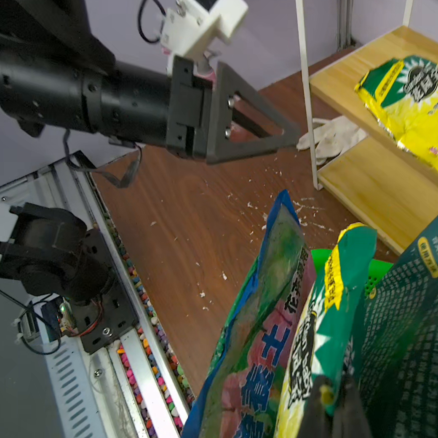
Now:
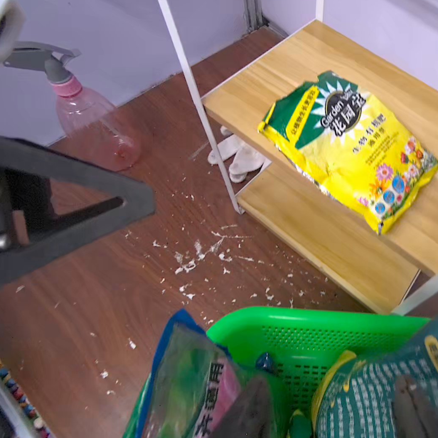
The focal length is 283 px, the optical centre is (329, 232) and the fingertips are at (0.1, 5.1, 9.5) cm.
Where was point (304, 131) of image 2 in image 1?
[389, 94]
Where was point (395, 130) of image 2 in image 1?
out of view
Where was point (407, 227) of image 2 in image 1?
out of view
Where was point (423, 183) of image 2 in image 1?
out of view
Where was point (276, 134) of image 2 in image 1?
[366, 95]
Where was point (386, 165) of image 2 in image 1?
out of view
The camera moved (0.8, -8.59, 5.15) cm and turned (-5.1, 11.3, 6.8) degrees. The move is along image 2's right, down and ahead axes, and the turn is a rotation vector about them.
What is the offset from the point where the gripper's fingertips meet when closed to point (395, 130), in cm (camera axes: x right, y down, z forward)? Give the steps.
Match in image 1: out of view, so can't triangulate
Depth ≈ 25.2 cm
Right of the camera ≈ 5.9 cm
Down from the camera ≈ -8.5 cm
From the fingertips = (right, down, depth) − fingertips = (5.9, -8.5, 25.2) − (0.1, 5.1, 9.5) = (5.8, -13.6, 15.7) cm
Between the fingers? no
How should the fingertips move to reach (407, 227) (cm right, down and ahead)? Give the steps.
Match in image 1: out of view, so can't triangulate
Depth ≈ 25.3 cm
Right of the camera = (x − centre x) × depth / focal length = (407 − 329) × 25.3 / 283 = 7.0 cm
Down from the camera = (y − centre y) × depth / focal length = (227 − 232) × 25.3 / 283 = -0.4 cm
From the fingertips = (right, down, depth) − fingertips = (7.0, -0.4, 25.3) − (0.1, 5.1, 9.5) = (6.9, -5.5, 15.8) cm
Between the fingers? no
